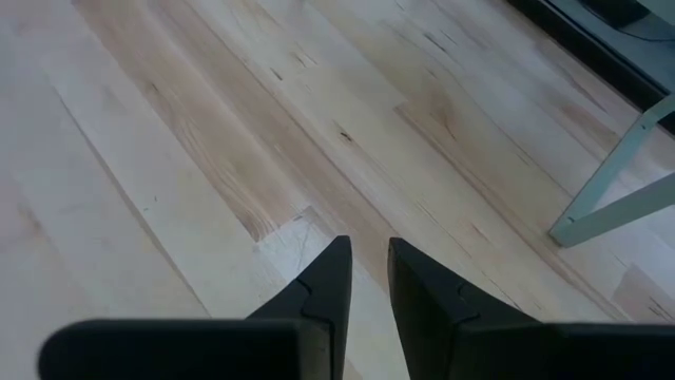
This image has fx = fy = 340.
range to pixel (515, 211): 10.3 inches.
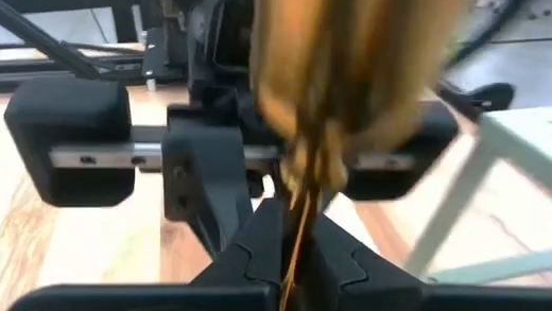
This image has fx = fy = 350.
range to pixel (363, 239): 11.6 inches.
